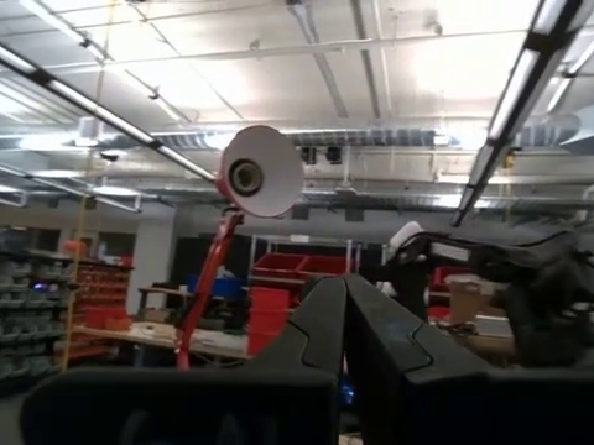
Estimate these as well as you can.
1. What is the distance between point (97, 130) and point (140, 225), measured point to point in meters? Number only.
1.44
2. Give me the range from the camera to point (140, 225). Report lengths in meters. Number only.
5.46
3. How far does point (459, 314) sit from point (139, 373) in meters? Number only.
2.76
